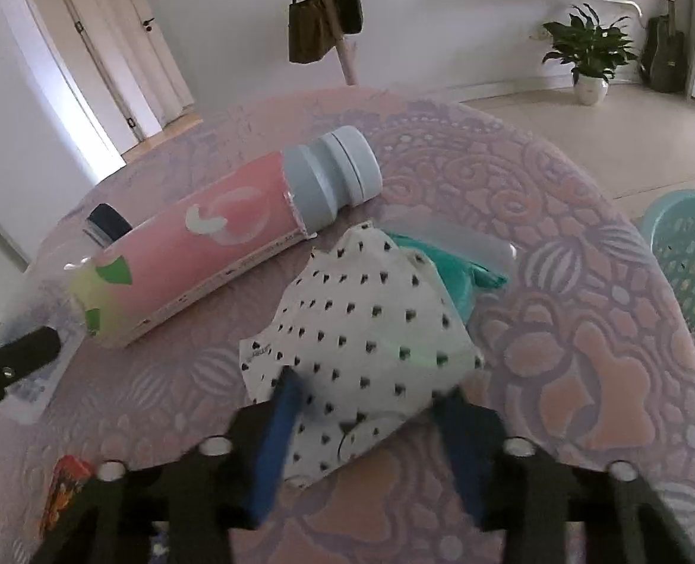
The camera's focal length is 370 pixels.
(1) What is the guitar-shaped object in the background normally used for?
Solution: It is normally used for playing music.
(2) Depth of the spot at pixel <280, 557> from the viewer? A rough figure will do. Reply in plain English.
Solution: Maybe 10 cm.
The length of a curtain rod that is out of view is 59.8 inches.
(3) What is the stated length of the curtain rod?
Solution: 59.8 inches
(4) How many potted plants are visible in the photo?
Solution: There is one potted plant visible.
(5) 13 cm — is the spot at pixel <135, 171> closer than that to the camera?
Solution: no
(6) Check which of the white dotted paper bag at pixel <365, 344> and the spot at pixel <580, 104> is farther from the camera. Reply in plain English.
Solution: The more distant is the spot at pixel <580, 104>.
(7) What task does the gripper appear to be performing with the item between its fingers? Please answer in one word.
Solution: Grasping
